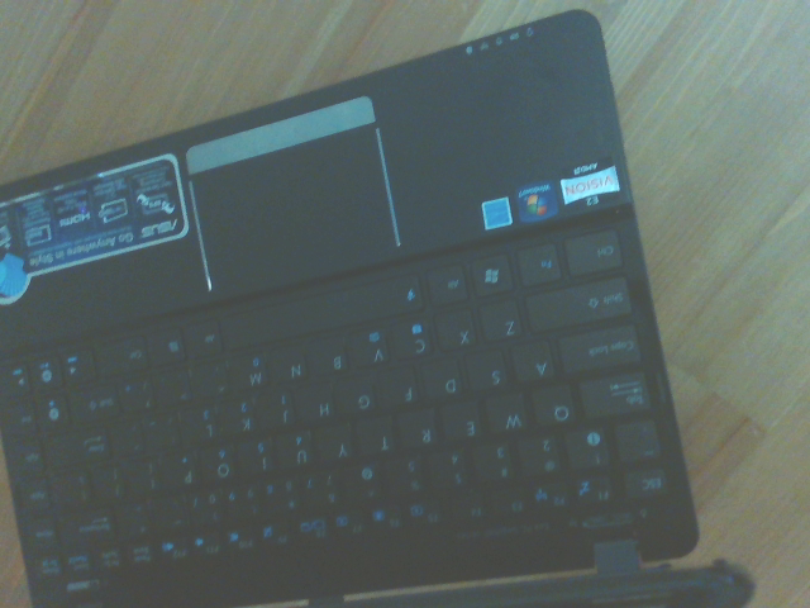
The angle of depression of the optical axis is 74 degrees.
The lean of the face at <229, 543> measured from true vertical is 88 degrees.
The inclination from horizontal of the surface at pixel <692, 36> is 0 degrees.
